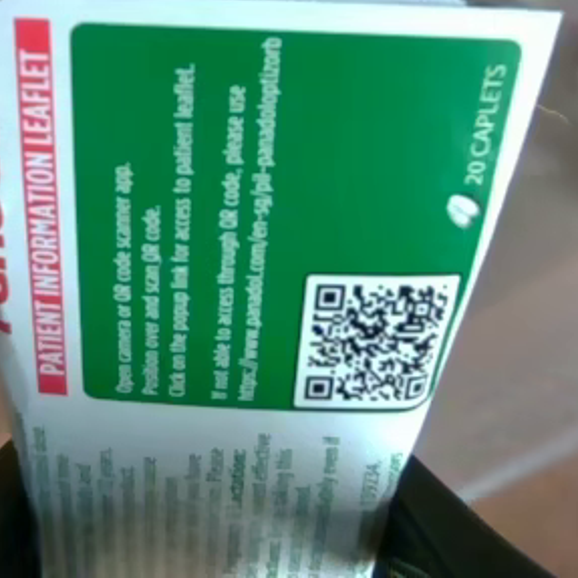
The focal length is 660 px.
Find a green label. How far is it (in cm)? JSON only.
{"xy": [289, 148], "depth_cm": 5.1}
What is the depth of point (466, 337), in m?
0.303
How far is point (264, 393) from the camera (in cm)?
6.3
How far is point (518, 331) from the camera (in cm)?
30.1
